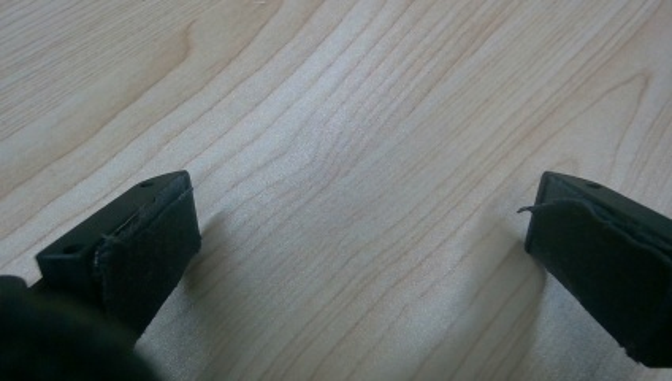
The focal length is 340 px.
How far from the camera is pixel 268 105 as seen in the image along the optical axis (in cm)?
12.8

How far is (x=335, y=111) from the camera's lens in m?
0.128

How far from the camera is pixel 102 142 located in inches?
4.83

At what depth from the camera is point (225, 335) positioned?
4.19 inches

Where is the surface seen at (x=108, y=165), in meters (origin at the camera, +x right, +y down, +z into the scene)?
(-0.080, -0.008, 0.120)

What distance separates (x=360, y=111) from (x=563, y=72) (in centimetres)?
8.2

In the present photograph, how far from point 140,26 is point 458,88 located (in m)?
0.129

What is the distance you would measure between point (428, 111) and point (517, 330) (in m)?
0.079

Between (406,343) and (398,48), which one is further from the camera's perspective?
(398,48)

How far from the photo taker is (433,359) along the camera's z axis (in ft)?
0.345

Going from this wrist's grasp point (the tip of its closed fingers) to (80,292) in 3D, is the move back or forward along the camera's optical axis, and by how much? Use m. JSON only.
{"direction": "back", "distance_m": 0.056}

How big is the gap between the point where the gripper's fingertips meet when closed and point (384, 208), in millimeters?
8

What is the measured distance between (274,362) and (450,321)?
0.185 feet

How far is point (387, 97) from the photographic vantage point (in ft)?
0.425

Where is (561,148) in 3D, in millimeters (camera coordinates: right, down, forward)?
(83, -15, 124)

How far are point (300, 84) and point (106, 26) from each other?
0.083 metres

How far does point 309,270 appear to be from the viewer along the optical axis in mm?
112

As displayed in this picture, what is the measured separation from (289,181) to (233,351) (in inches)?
2.24

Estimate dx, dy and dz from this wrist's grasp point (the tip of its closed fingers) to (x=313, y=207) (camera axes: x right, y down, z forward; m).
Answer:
(-0.018, -0.001, 0.005)

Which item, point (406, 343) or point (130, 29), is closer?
point (406, 343)

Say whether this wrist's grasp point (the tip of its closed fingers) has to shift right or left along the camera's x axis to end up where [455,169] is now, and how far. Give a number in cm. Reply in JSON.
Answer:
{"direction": "right", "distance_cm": 3.2}

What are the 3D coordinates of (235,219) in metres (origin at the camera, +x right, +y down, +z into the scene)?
(-0.034, 0.010, 0.116)

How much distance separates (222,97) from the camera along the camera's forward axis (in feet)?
0.422

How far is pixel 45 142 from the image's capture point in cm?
12.2
